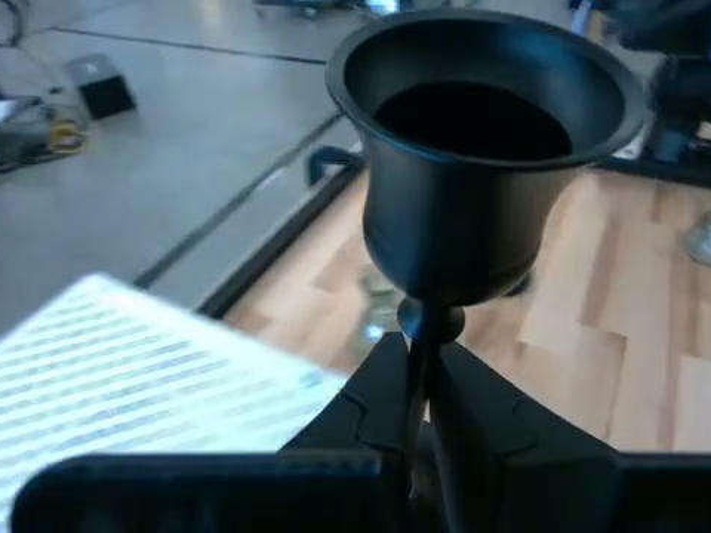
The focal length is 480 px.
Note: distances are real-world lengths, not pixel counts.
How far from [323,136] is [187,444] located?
7.922ft

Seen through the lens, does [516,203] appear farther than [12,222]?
No

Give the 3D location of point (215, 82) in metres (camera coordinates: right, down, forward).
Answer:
(-0.918, -1.214, 3.197)

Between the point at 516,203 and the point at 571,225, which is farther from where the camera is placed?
the point at 571,225

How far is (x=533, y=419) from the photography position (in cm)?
6.6

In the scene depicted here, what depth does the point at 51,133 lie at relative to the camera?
2.735 meters

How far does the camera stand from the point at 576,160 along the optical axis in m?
0.065

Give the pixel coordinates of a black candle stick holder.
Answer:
(488, 154)

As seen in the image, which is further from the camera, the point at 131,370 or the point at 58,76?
the point at 58,76

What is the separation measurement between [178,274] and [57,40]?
11.189ft

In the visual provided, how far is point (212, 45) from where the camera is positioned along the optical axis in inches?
147.12

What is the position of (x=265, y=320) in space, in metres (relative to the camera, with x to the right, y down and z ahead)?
(-0.089, 0.054, 0.483)

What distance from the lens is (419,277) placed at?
84mm

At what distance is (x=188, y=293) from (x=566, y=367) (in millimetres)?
1563

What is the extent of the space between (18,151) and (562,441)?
3171 mm

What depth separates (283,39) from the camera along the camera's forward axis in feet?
12.134

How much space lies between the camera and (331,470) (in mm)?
35

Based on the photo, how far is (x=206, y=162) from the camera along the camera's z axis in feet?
8.040
